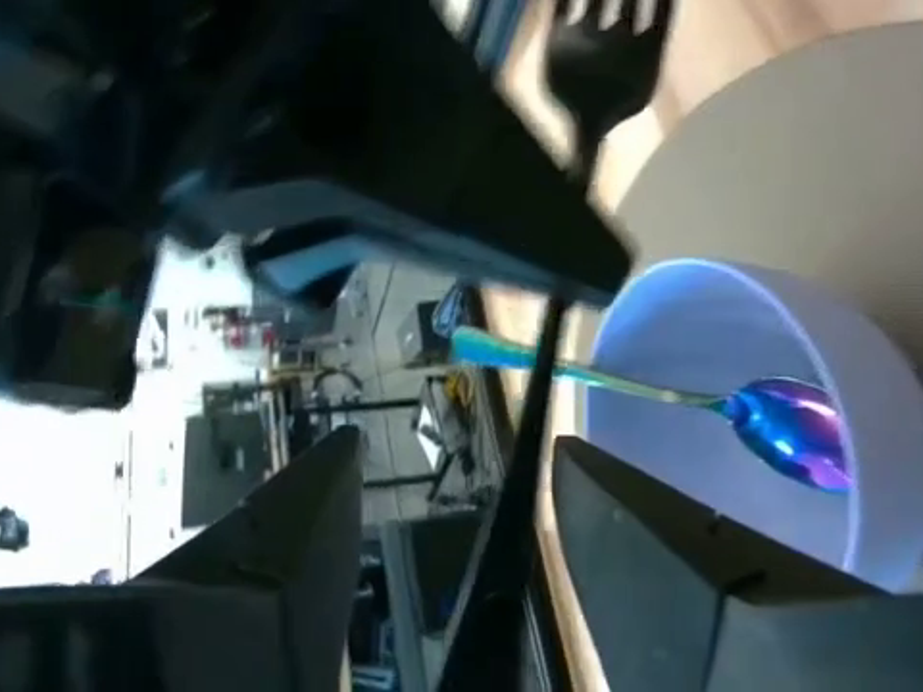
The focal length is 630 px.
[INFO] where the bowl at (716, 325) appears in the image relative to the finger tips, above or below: above
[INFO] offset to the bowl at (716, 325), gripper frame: 12.5 cm to the right, then 2.6 cm down, then 16.2 cm forward
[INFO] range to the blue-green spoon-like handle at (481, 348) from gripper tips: 22.6 cm
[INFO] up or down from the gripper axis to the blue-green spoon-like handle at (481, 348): down
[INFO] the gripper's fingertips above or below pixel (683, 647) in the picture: above
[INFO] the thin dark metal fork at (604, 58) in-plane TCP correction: 3.1 cm to the right, then 6.9 cm up
